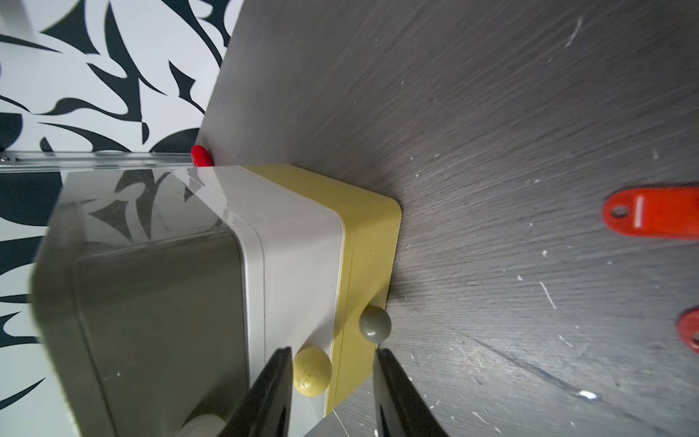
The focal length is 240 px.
The TCP must translate sideways to align with the round grey-green knob, by 1.2 inches to the right.
To be level with the round grey-green knob, the gripper must still advance 3.5 inches.
